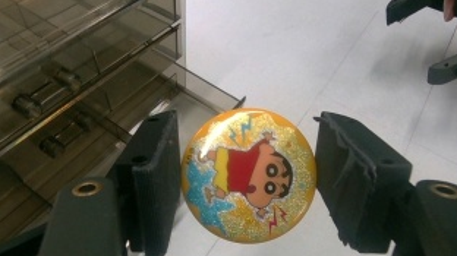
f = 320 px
From this photo, how wide is the round badge (cm)? Digits only. 4.0
Depth reading at the round badge (cm)? Digits only. 9.3
